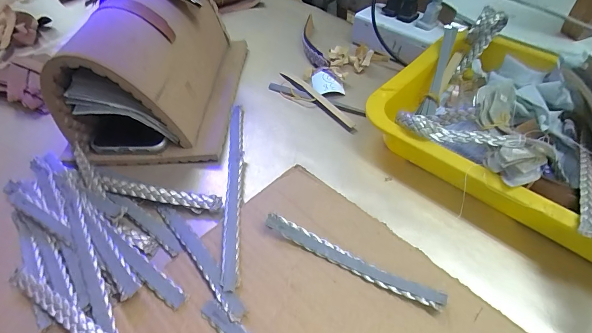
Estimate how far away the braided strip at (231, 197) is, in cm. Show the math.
Opposite edges: (238, 105), (228, 291)
Real span ≈ 16.9 cm
Span in the image = sqrt((238 - 228)^2 + (291 - 105)^2) = 186 px
Focal length ≈ 330 px
Distance = focal length * real span / span in the image = 330 * 16.9 / 186 = 30.0 cm
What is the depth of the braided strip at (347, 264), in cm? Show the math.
Opposite edges: (265, 220), (444, 306)
Real span ≈ 14.3 cm
Span in the image = sqrt((444 - 265)^2 + (306 - 220)^2) = 199 px
Distance = focal length * real span / span in the image = 330 * 14.3 / 199 = 23.7 cm
